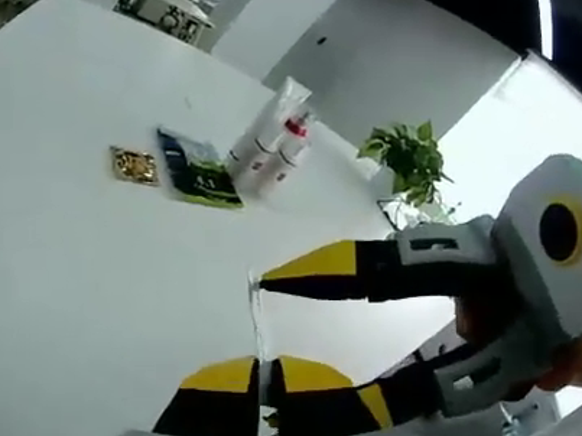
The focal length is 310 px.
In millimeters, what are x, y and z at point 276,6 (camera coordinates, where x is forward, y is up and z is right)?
(2335, 1959, -89)

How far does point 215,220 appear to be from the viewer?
38.9 centimetres

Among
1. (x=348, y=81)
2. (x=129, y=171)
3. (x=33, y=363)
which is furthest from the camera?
(x=348, y=81)

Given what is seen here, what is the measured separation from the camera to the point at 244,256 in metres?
0.380

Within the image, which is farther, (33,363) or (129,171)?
(129,171)

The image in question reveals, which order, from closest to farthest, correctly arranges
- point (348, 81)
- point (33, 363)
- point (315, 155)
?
point (33, 363), point (315, 155), point (348, 81)

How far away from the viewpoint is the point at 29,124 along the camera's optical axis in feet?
0.806

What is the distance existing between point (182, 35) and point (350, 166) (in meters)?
3.850

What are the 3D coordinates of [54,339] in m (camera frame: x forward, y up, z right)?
(0.155, -0.088, -0.165)

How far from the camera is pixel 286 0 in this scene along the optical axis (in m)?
2.318

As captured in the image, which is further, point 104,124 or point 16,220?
point 104,124

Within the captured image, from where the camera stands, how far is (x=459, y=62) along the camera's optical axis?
233.5 centimetres

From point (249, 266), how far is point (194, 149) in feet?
0.705

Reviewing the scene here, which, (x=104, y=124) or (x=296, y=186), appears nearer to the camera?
(x=104, y=124)

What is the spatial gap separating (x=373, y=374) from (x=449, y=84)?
285.7 centimetres

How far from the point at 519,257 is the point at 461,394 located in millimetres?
68

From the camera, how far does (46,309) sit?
0.164 metres

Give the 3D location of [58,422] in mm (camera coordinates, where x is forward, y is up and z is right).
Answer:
(118, -133, -145)

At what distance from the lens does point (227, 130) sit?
2.026ft

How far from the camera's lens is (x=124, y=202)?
29.4cm

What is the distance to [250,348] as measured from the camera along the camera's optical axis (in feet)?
0.934

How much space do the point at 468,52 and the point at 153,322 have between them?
3.246m

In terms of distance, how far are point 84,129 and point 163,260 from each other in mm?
211
